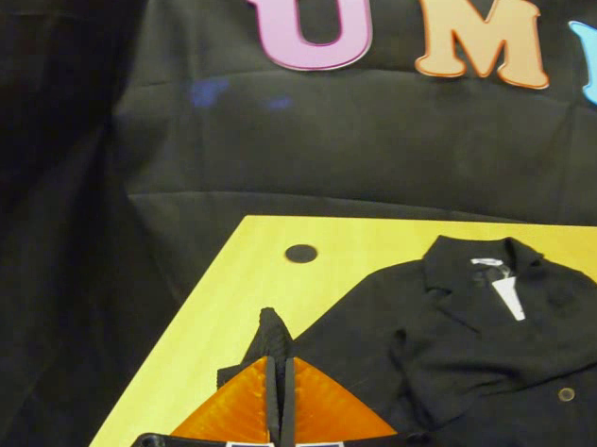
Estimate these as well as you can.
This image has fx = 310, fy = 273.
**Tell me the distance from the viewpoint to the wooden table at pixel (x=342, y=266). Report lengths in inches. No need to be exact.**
16 inches

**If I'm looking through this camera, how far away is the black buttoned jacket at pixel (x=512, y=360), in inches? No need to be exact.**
7 inches

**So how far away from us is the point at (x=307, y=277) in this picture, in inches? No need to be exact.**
15 inches

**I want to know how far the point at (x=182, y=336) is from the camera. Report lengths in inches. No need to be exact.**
12 inches

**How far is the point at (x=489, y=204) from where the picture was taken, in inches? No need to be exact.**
24 inches

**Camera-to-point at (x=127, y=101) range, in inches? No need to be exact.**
25 inches

